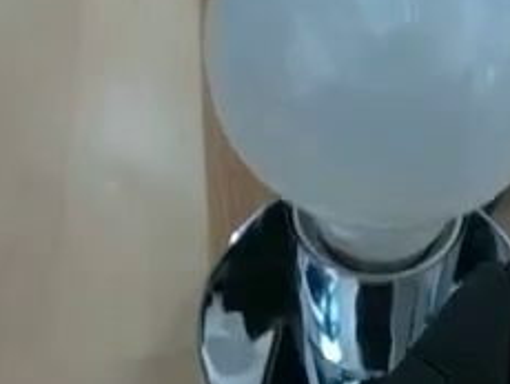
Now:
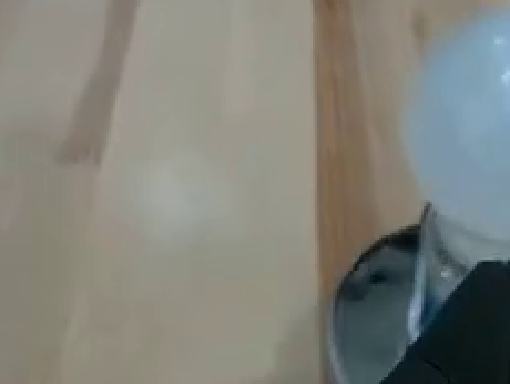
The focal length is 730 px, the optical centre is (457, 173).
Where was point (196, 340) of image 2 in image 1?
[58, 318]
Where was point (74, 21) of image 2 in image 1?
out of view
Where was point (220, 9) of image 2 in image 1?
out of view
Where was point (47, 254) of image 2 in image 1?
out of view
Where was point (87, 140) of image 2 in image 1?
out of view
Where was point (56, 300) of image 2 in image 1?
out of view
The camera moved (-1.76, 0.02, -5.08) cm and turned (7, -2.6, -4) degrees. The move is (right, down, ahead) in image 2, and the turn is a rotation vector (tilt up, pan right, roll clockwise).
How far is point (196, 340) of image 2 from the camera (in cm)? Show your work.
Same point in image 1: (58, 318)
Lens distortion: too large to triangulate
Depth: about 26.4 cm
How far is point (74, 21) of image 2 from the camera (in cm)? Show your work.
Same point in image 1: out of view, so can't triangulate
Depth: about 36.3 cm
